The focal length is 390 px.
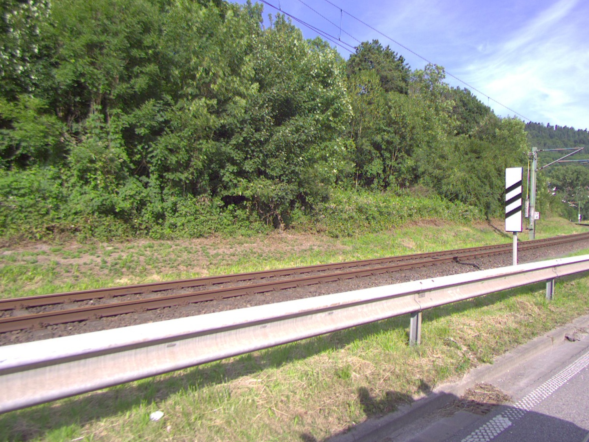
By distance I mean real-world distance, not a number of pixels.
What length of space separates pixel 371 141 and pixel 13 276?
4175 centimetres

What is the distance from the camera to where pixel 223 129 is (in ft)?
68.6

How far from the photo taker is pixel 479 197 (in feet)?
134

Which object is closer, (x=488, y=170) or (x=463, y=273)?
(x=463, y=273)

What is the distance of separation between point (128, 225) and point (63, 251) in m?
2.64

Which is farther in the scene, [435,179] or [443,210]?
[435,179]

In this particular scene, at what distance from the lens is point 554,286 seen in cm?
729

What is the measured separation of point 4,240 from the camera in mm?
12217

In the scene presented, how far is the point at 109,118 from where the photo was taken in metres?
15.9

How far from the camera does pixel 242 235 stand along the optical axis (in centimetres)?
1814

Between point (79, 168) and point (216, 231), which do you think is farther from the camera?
point (216, 231)

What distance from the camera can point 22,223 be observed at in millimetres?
12869

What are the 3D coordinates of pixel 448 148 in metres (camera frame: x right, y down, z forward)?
(19.33, -8.68, 47.74)

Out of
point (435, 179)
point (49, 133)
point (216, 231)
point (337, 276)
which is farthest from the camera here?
point (435, 179)

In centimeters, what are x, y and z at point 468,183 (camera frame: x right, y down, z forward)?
(1866, -389, 4103)

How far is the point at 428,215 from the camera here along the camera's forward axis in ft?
101

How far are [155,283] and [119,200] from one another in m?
4.01

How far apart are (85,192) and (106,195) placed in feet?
5.92

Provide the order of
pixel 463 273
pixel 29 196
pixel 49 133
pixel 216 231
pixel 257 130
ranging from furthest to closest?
pixel 257 130 → pixel 216 231 → pixel 49 133 → pixel 29 196 → pixel 463 273

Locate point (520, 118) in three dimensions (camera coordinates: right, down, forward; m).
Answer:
(29.54, -12.90, 49.39)

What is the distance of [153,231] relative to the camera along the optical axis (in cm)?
1533

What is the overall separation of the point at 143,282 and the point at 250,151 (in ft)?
27.4

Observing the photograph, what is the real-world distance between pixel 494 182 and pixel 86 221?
40201 mm
